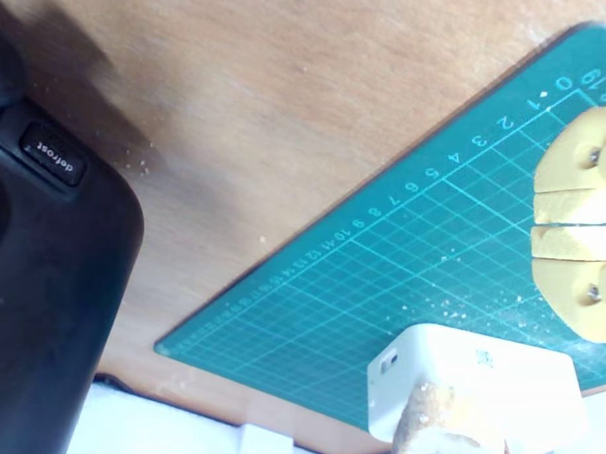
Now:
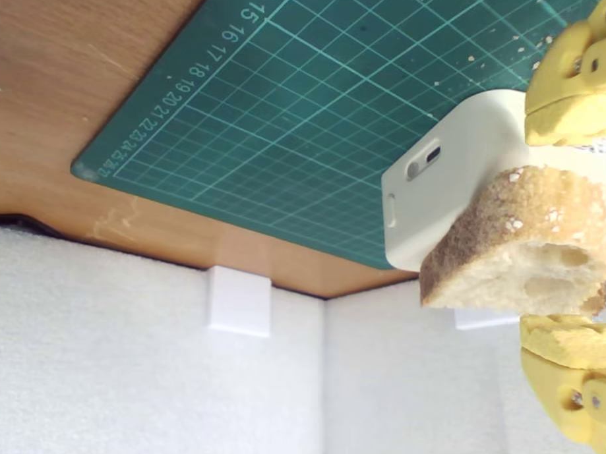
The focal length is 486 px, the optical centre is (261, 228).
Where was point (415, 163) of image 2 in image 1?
[384, 362]
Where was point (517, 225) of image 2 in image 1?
[425, 419]
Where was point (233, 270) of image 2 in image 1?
[261, 428]
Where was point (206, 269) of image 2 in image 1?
[239, 425]
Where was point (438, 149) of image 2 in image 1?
[396, 356]
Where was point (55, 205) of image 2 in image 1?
[135, 369]
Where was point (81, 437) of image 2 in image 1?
out of view
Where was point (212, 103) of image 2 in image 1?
[251, 317]
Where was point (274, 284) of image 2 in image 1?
[296, 444]
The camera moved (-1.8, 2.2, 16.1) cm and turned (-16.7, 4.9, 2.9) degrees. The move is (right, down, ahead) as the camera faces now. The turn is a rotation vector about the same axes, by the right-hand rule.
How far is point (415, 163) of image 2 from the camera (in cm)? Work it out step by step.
Match in image 1: (384, 362)
Lens distortion: small
Without the rotation = (384, 362) rotated by (16.7, -4.9, -2.9) degrees = (340, 211)
Parallax in x = 340 − 415 = -75 px
Pixels from centre = 340 − 261 = 79 px
Depth = (focal length × move right − pixels from centre × move ahead) / parallax = (486 × (-1.8) − 79 × 16.1) / (-75) = (-874.8 − 1271.9) / (-75) = -2146.7 / (-75) = 28.6 cm
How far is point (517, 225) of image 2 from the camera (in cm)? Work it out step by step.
Match in image 1: (425, 419)
Lens distortion: small
Without the rotation = (425, 419) rotated by (16.7, -4.9, -2.9) degrees = (376, 259)
Parallax in x = 376 − 517 = -141 px
Pixels from centre = 376 − 261 = 115 px
Depth = (focal length × move right − pixels from centre × move ahead) / parallax = (486 × (-1.8) − 115 × 16.1) / (-141) = (-874.8 − 1851.5) / (-141) = -2726.3 / (-141) = 19.3 cm
